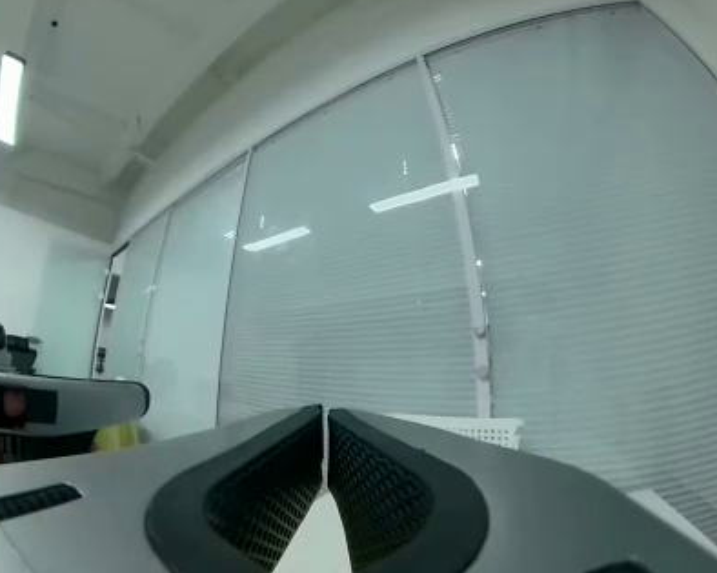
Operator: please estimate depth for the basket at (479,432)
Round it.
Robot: Depth: 59 centimetres.
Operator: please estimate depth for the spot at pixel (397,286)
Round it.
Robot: Depth: 86 centimetres.
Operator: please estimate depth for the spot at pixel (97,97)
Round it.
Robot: Depth: 178 centimetres.
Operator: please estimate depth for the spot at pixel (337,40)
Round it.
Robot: Depth: 142 centimetres.
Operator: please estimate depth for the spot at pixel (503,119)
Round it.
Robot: Depth: 79 centimetres.
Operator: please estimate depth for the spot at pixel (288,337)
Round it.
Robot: Depth: 102 centimetres.
